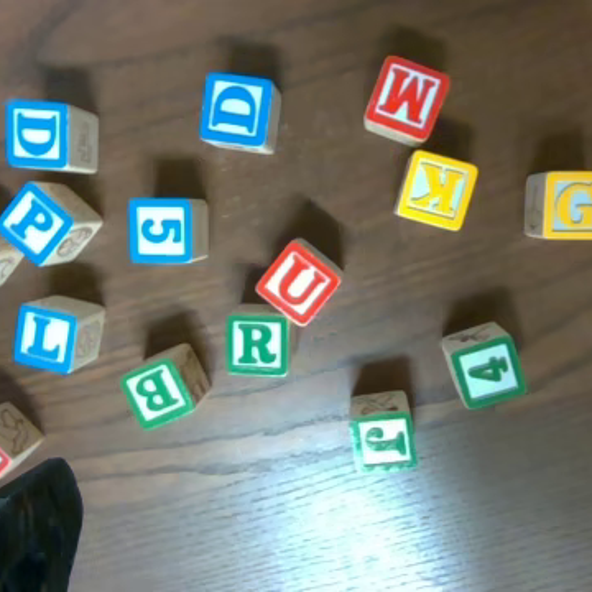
Which lateral direction should the end effector move to get clear of the yellow block near 441,178?
left

With the green-framed block near 481,356 as the reference, is the yellow block near 441,178 down or up on screen?
up

From the green-framed block near 481,356, is the gripper toward the right or left edge of the image?
left

